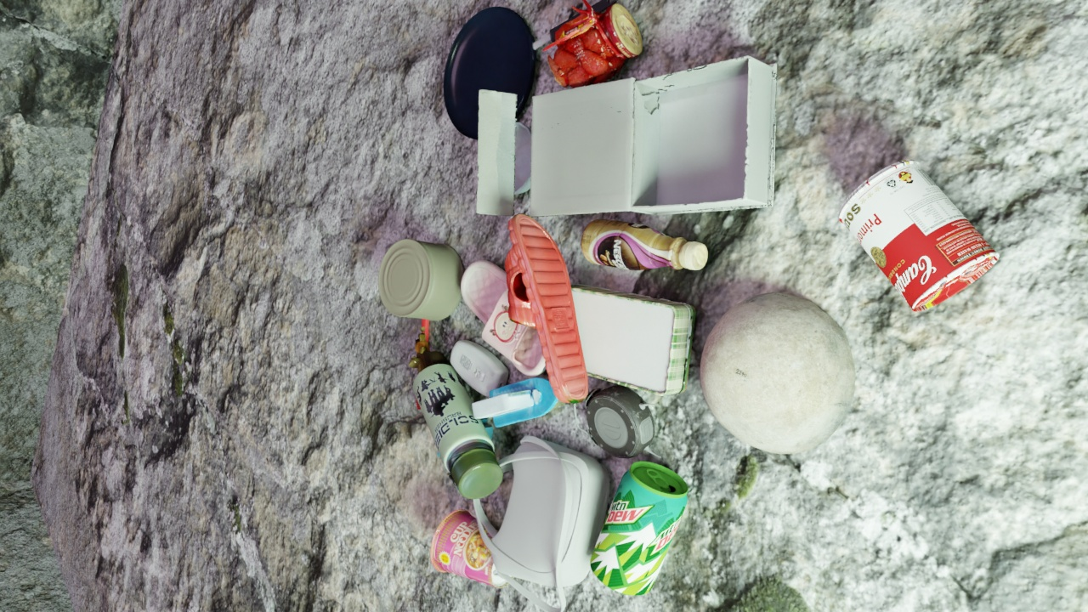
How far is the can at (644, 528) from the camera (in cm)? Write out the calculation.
Edges: (663, 465), (615, 590)
Real size across the line of sight: about 16.3 cm
Apparent size = sqrt((663 - 615)^2 + (590 - 465)^2) = 134 px
Focal length: about 780 px
Distance = focal length * real size / apparent size = 780 * 16.3 / 134 = 94.9 cm
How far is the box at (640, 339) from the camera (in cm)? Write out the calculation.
Edges: (577, 325), (691, 344)
Real size across the line of sight: about 14.8 cm
Apparent size = sqrt((691 - 577)^2 + (344 - 325)^2) = 116 px
Distance = focal length * real size / apparent size = 780 * 14.8 / 116 = 99.5 cm
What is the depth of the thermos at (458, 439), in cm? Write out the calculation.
Edges: (426, 367), (488, 496)
Real size across the line of sight: about 21.1 cm
Apparent size = sqrt((488 - 426)^2 + (496 - 367)^2) = 143 px
Distance = focal length * real size / apparent size = 780 * 21.1 / 143 = 115.1 cm
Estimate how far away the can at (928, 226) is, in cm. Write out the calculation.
Edges: (870, 176), (961, 290)
Real size across the line of sight: about 13.7 cm
Apparent size = sqrt((961 - 870)^2 + (290 - 176)^2) = 146 px
Distance = focal length * real size / apparent size = 780 * 13.7 / 146 = 73.2 cm
